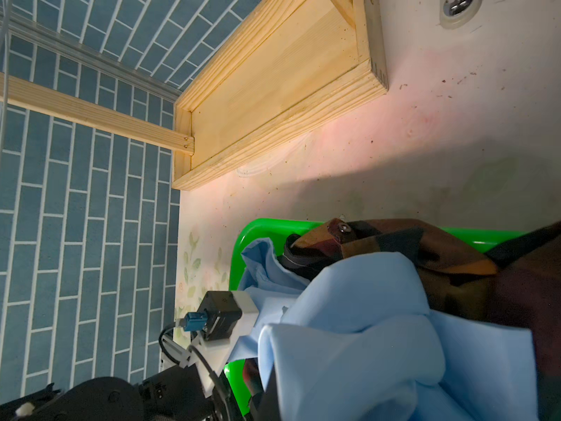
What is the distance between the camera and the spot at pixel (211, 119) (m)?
0.629 m
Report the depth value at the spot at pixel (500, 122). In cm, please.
23.1 cm
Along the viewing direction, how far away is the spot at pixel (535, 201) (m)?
0.207 m
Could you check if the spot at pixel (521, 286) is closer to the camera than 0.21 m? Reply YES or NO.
YES
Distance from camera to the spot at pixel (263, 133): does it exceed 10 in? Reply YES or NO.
YES
